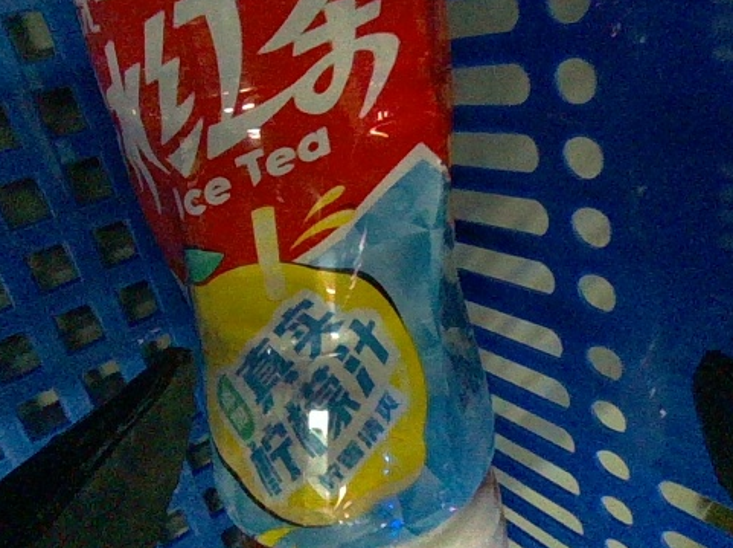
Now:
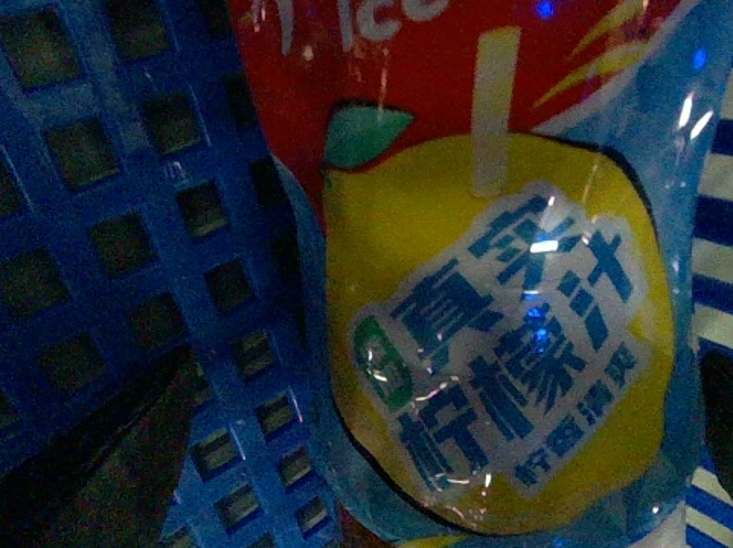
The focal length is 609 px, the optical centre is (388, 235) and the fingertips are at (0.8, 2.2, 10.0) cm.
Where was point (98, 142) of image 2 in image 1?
[63, 257]
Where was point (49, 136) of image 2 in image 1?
[30, 259]
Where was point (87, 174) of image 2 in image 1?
[55, 280]
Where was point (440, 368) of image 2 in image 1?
[269, 409]
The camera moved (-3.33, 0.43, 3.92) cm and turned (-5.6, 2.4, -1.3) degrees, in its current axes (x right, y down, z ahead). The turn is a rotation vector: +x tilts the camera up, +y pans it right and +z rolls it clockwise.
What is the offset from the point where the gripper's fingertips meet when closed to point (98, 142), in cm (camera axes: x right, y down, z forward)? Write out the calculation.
Match in image 1: (63, 257)
Lens distortion: small
Without the rotation = (63, 257) rotated by (5.6, -2.4, 1.3) degrees = (29, 189)
Shift in x = 29 - 98 = -69 px
Pixels from centre = 29 - 388 = -359 px
Depth = (focal length * move right - pixels from centre * move ahead) / shift = (609 * (-3.33) - (-359) * 3.92) / (-69) = (-2027.97 - (-1407.28)) / (-69) = -620.69 / (-69) = 9.0 cm
Right of the camera = (x - centre x) * depth / focal length = (98 - 388) * 9.0 / 609 = -4.3 cm
Down from the camera = (y - centre y) * depth / focal length = (142 - 235) * 9.0 / 609 = -1.4 cm
Offset = (right, down, depth) - fingertips = (-4.3, -1.4, 9.0) - (0.8, 2.2, 10.0) = (-5.1, -3.6, -1.0) cm
Between the fingers? no
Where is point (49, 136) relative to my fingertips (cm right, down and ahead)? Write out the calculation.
Match in image 1: (30, 259)
Lens distortion: small
Without the rotation = (30, 259) rotated by (5.6, -2.4, 1.3) degrees = (-6, 191)
Shift in x = -6 - 49 = -55 px
Pixels from centre = -6 - 388 = -394 px
Depth = (focal length * move right - pixels from centre * move ahead) / shift = (609 * (-3.33) - (-394) * 3.92) / (-55) = (-2027.97 - (-1544.48)) / (-55) = -483.49 / (-55) = 8.8 cm
Right of the camera = (x - centre x) * depth / focal length = (49 - 388) * 8.8 / 609 = -4.9 cm
Down from the camera = (y - centre y) * depth / focal length = (136 - 235) * 8.8 / 609 = -1.4 cm
Offset = (right, down, depth) - fingertips = (-4.9, -1.4, 8.8) - (0.8, 2.2, 10.0) = (-5.7, -3.6, -1.2) cm
Between the fingers? no
